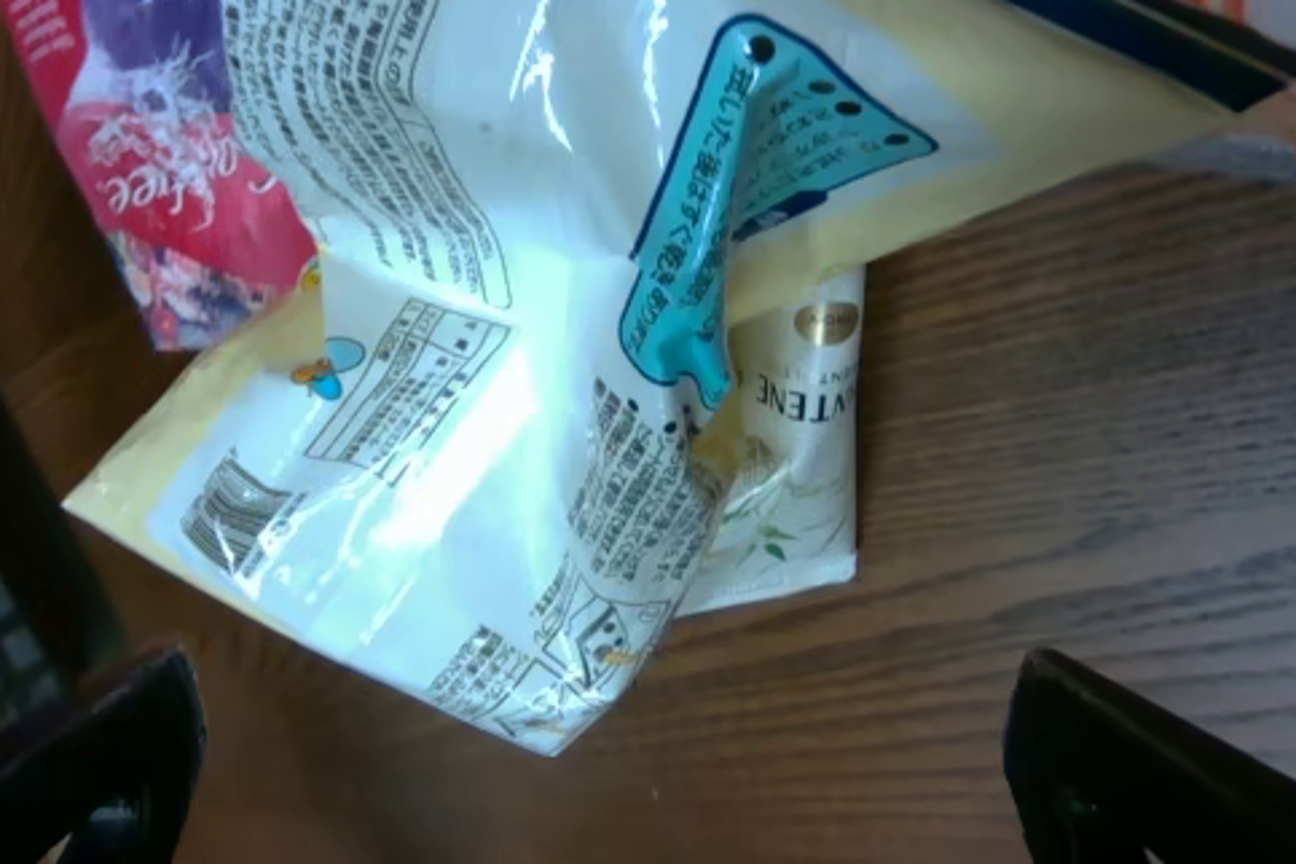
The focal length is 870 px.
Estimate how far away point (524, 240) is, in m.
0.121
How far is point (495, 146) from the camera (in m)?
0.105
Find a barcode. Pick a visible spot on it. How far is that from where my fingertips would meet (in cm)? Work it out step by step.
Where the fingertips would meet: at (596, 697), depth ≈ 9.5 cm
Barcode: at (234, 511), depth ≈ 17.0 cm
Ahead = object depth − fingertip depth = 17.0 − 9.5 = 7.5 cm
Right of the fingertips ≈ -7.1 cm
Down from the fingertips ≈ -0.9 cm
Straight-line distance = √(ahead² + right² + down²) = √(7.5² + (-7.1)² + (-0.9)²) = 10.4 cm
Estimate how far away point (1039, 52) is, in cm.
8.7
